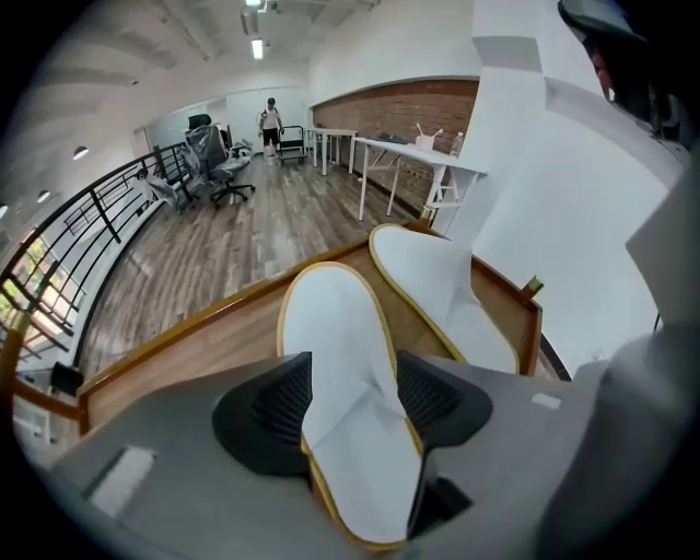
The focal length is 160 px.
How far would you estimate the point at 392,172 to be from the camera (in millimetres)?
1956

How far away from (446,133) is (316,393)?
1.848m

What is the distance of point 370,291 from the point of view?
18.7cm

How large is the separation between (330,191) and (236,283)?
1.713m

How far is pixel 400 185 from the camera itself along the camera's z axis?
183.4 cm

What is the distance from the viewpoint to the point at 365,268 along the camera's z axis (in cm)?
22.8

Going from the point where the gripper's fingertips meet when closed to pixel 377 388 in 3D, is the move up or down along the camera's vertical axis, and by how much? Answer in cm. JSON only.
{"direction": "down", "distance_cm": 4.3}

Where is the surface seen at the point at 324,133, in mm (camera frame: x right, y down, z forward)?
(-433, -2214, 2114)

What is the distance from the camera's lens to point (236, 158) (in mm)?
1713

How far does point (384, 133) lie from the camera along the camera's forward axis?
1.009 metres

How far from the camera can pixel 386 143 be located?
882mm

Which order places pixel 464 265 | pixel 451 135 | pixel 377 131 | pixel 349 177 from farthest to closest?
pixel 349 177, pixel 377 131, pixel 451 135, pixel 464 265

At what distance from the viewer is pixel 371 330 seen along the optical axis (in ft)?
0.518

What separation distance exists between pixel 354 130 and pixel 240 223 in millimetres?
2431

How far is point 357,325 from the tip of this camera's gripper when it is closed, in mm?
49

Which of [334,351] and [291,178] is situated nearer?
[334,351]

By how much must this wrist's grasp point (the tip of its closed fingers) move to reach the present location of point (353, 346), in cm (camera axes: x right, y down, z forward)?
(-0.6, 1.3, 3.6)

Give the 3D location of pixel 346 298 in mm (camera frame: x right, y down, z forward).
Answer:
(-6, 25, 175)

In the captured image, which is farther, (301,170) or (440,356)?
(301,170)

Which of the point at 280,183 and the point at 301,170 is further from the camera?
the point at 301,170

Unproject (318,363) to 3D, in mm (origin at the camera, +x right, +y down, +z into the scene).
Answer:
(-28, 77, 131)

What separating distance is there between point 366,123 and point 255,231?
2260 mm

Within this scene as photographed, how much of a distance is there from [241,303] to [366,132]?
2912 mm

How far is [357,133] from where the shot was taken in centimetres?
228.1

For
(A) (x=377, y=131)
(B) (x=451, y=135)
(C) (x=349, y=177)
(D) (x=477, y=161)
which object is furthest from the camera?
(C) (x=349, y=177)

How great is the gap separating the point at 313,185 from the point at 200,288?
2008 millimetres

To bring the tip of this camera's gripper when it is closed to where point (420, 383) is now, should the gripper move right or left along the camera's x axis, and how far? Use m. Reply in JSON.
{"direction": "right", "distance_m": 0.027}
